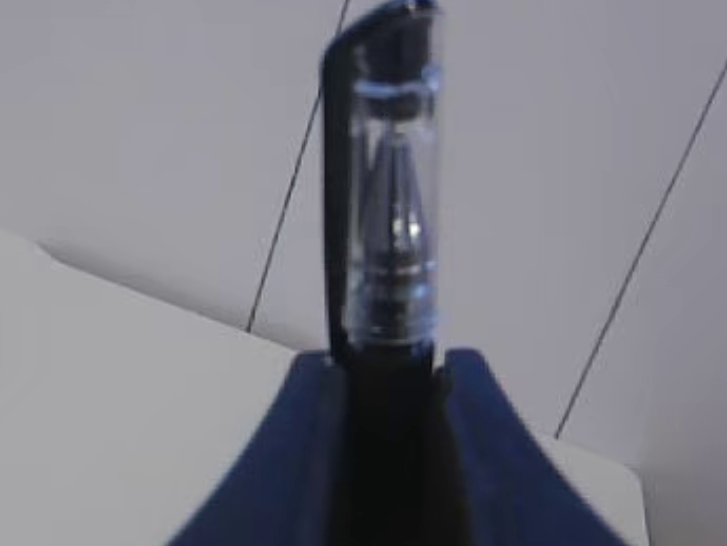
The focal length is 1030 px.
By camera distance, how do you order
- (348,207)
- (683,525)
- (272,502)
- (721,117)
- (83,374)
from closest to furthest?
(272,502) → (348,207) → (721,117) → (83,374) → (683,525)

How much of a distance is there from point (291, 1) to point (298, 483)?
1.051 metres

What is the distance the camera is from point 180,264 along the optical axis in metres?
1.289

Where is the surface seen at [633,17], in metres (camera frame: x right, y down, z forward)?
(0.268, -0.253, 1.003)

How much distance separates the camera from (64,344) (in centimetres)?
119.0

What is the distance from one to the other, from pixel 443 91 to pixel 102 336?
48.9 cm

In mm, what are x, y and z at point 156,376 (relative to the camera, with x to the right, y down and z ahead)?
(-232, 114, 1189)

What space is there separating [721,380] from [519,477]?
114.7 centimetres

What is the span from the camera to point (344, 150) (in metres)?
0.108

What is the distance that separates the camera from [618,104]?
41.28 inches

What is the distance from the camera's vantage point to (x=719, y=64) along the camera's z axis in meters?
1.002

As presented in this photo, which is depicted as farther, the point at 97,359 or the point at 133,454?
the point at 97,359

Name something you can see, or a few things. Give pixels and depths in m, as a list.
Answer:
- pen (395, 165): 0.107 m

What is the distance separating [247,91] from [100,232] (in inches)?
11.21

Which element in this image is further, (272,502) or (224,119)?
(224,119)

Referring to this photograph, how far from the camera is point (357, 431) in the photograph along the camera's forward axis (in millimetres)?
115

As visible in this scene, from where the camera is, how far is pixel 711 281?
111.3 cm

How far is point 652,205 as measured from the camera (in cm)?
108.8
